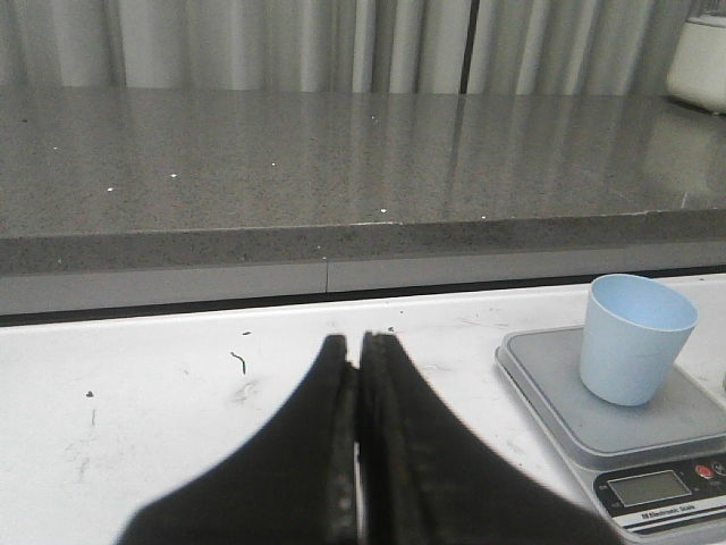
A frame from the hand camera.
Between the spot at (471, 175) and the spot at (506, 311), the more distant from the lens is the spot at (471, 175).
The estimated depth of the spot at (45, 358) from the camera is 512 millimetres.
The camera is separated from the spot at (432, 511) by 62 millimetres.
